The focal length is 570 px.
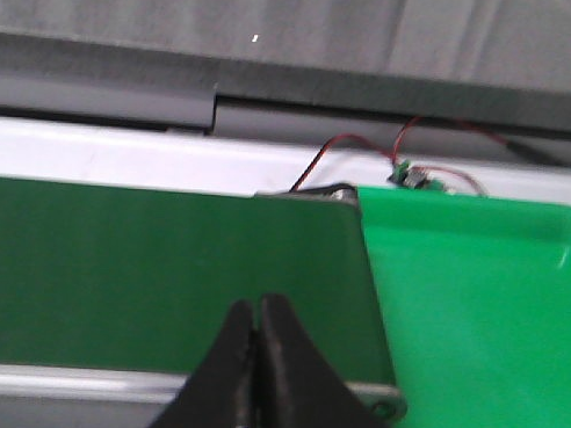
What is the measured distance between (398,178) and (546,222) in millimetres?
130

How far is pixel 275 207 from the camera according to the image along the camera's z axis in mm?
396

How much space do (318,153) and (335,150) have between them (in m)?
0.06

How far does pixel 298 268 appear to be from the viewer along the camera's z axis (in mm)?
353

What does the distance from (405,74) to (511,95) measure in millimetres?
102

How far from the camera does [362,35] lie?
23.85 inches

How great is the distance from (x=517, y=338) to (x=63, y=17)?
1.590 feet

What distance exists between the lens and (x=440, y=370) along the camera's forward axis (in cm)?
39.0

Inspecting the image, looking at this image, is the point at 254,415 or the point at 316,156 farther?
the point at 316,156

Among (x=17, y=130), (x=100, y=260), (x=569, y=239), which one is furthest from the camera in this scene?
(x=17, y=130)

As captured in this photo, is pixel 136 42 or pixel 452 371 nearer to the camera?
pixel 452 371

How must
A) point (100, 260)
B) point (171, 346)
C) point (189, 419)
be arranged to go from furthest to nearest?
point (100, 260), point (171, 346), point (189, 419)

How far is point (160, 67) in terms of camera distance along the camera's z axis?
1.720ft

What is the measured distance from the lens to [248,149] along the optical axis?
0.57 meters

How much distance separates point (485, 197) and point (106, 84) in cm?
36.6

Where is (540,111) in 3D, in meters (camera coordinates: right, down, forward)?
(0.243, -0.098, 0.562)

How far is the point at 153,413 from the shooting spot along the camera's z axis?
0.981ft

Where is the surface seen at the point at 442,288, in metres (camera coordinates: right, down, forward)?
(0.121, 0.057, 0.453)

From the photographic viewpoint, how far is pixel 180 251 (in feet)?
1.15

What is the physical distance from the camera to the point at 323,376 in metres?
0.08

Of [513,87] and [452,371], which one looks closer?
[452,371]

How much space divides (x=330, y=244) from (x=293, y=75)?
0.719 feet

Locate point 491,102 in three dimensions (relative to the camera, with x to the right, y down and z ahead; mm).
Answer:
(195, -106, 554)
